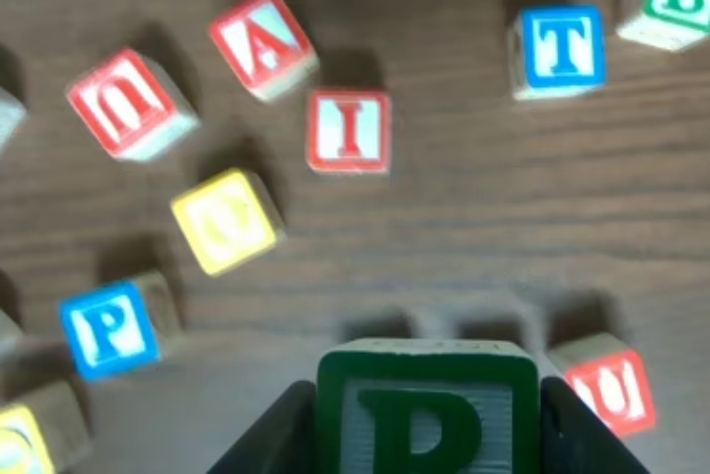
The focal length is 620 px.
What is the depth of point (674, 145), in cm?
26.9
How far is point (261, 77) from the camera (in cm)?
23.1
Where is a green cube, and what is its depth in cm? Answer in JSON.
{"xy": [425, 415], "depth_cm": 8.1}
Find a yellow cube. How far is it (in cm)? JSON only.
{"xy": [227, 216], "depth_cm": 23.0}
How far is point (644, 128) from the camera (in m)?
0.268
